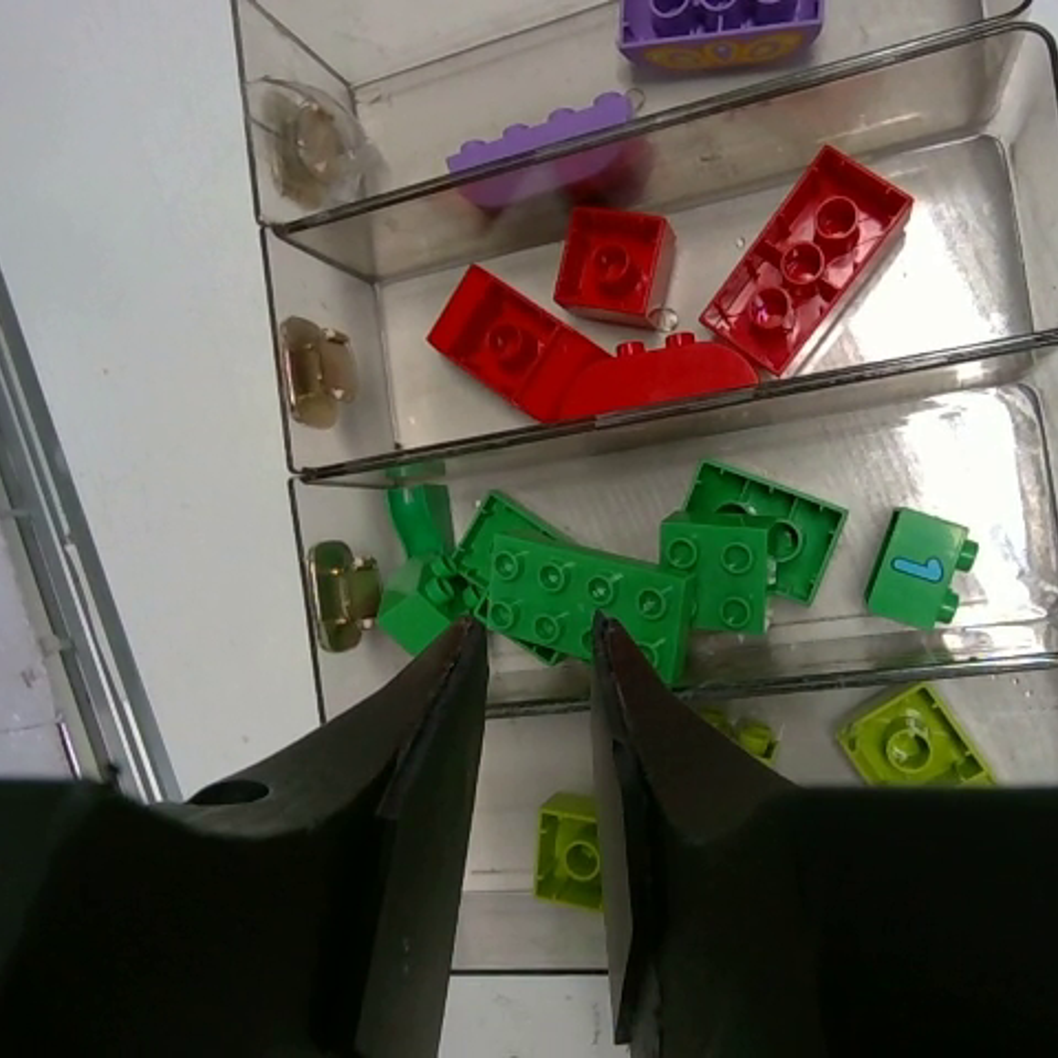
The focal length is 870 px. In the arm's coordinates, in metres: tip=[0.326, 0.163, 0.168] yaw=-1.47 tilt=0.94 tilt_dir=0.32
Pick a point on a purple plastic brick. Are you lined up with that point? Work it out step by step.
Purple plastic brick: pixel (668, 34)
Going straight down, the gripper lands at: (648, 607)
Gap right in the image ≈ -0.001 m
Gap up in the image ≈ 0.184 m
Image right, in the arm's axes = (cos(yaw), sin(yaw)) = (cos(-1.47), sin(-1.47)) = (0.101, -0.995)
Image up, in the arm's axes = (-sin(yaw), cos(yaw)) = (0.995, 0.101)
Move = gap right × image right + gap up × image up = -0.001 × (0.101, -0.995) + 0.184 × (0.995, 0.101) = (0.183, 0.020) m
Target = tip + move = (0.326, 0.163) + (0.183, 0.020) = (0.509, 0.183) m
Length of the move = √(0.183² + 0.020²) = 0.184 m
Lined up (within 0.02 m)? 0.184 ≥ 0.02, so no
